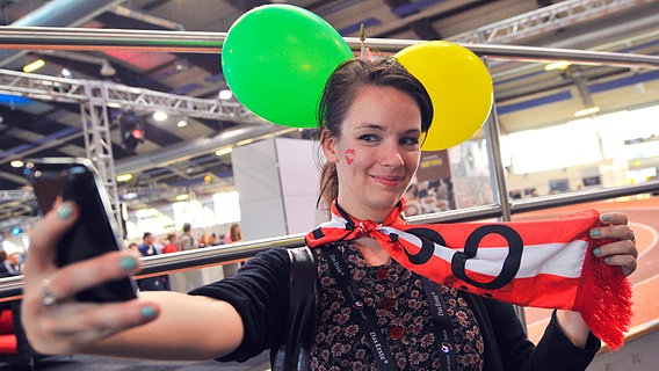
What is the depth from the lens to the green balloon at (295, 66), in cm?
102.5
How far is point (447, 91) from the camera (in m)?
1.135
